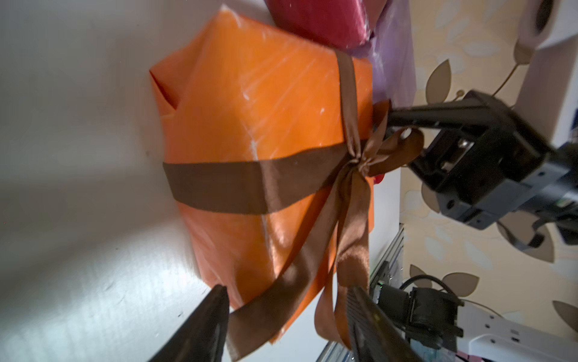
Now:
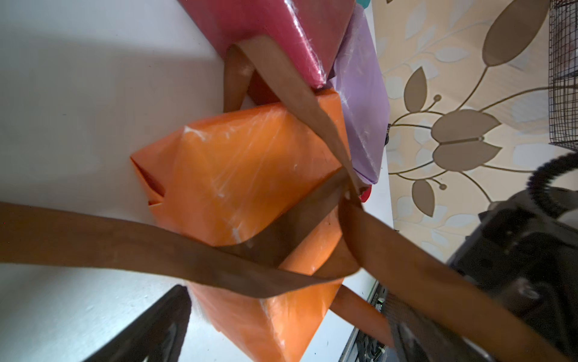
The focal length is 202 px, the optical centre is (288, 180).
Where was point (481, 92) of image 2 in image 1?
[507, 91]
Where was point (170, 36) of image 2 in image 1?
out of view
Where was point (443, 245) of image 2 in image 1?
[445, 241]
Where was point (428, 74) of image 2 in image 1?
[454, 68]
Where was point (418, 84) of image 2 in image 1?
[442, 77]
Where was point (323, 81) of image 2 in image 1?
[366, 38]
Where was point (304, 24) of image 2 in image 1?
out of view
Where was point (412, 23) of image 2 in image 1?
[445, 12]
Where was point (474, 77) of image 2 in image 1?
[502, 74]
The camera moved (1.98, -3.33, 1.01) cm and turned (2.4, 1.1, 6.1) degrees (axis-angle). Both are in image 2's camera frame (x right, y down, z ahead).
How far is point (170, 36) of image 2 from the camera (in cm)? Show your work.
Same point in image 1: out of view, so can't triangulate
Estimated depth ≈ 14.0 cm
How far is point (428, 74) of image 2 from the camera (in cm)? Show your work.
Same point in image 1: (454, 68)
Lens distortion: small, but non-square pixels can throw off triangulation
Estimated depth ≈ 55.1 cm
